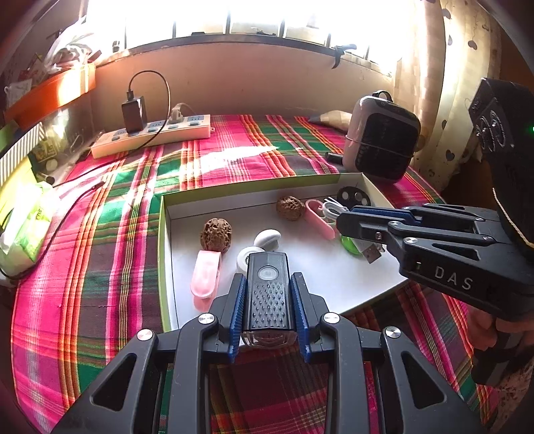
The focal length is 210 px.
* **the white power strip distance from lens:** 32.3 cm
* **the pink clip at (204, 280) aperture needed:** 2.0 cm
